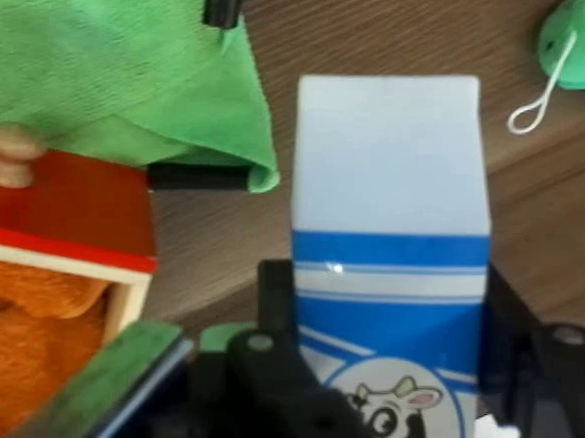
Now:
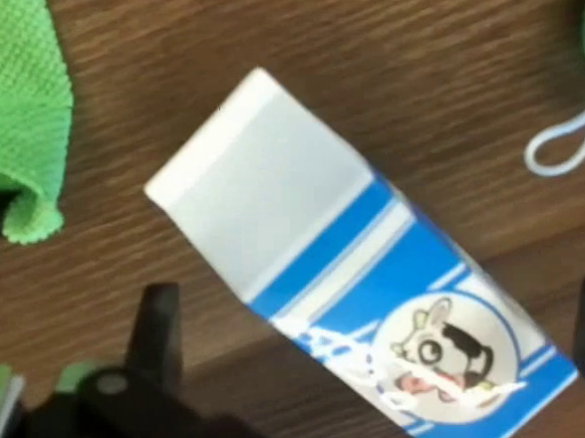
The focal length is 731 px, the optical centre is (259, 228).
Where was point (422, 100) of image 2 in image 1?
hidden
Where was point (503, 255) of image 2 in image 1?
[502, 169]
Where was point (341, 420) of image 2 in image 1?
hidden
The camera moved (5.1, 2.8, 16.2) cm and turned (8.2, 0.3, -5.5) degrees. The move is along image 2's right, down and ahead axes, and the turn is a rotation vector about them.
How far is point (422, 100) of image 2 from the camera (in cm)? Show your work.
Same point in image 1: hidden, so can't triangulate
Depth: about 19.2 cm
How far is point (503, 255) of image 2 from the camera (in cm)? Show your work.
Same point in image 1: (502, 169)
Lens distortion: small
Without the rotation = (502, 169) rotated by (-8.2, -0.3, 5.5) degrees = (497, 297)
Parallax in y = 297 - 255 = 42 px
Pixels from centre = 297 - 228 = 69 px
Depth = (focal length * move down - pixels from centre * move ahead) / parallax = (731 * 2.8 - 69 * 16.2) / 42 = (2046.8 - 1117.8) / 42 = 929 / 42 = 22.1 cm
